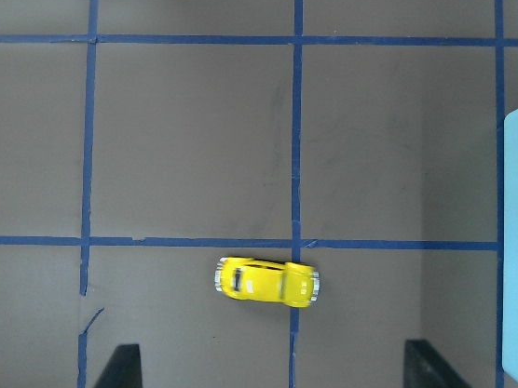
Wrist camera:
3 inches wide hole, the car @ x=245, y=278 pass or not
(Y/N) Y
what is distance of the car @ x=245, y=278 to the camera 47.4 centimetres
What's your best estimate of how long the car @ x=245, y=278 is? 12.0 centimetres
